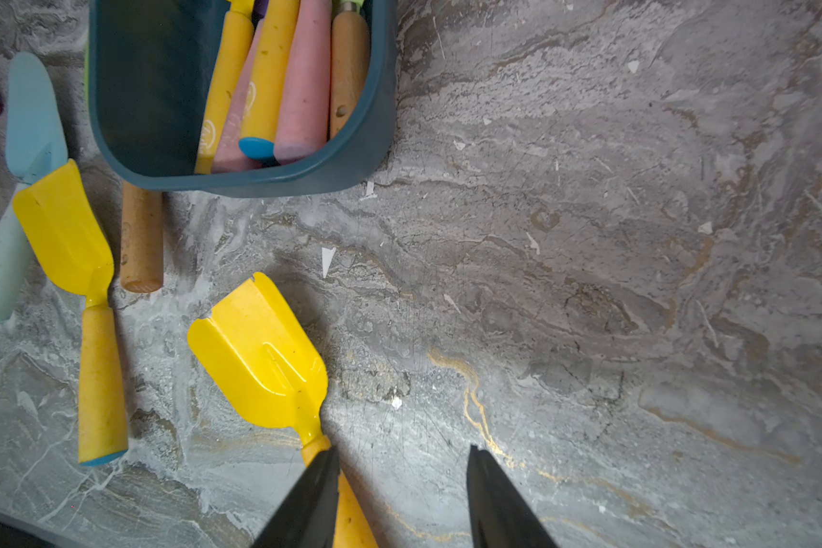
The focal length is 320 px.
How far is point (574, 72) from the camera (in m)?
0.176
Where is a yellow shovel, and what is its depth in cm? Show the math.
Pixel: (52, 208)
Endpoints: (47, 175), (121, 454)
Size in pixels = √((121 − 47)² + (454 − 175)²) = 289 px
Actual size ≈ 20.0 cm
Depth = focal length × actual size / size in pixels = 320 × 20.0 / 289 = 22.1 cm
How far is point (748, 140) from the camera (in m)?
0.157
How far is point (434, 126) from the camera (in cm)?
19.4
